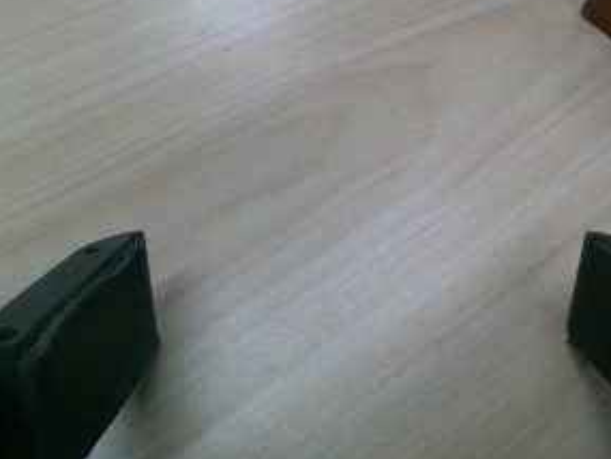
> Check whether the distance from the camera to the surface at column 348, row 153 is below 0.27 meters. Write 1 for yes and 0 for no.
1
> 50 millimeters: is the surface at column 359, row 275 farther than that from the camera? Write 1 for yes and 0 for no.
1
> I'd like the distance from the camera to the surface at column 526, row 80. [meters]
0.13
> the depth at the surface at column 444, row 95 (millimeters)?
131
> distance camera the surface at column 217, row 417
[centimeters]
9
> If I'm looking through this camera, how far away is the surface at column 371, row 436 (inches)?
4
